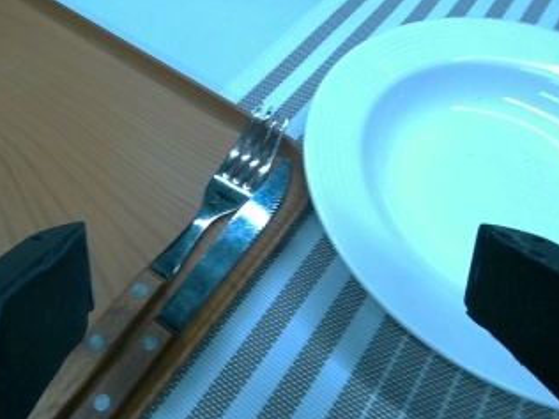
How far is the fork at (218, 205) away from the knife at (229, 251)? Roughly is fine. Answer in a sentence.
That's roughly 0.03 m.

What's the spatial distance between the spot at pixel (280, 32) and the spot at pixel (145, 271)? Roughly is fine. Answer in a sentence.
I'd say 0.20 m.

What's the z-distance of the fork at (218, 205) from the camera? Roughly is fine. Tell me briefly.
Close to 0.20 m.

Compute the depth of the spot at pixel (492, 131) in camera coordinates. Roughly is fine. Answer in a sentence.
I'd say 0.23 m.

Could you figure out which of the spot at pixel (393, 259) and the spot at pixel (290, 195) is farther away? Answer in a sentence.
The spot at pixel (290, 195) is further away.

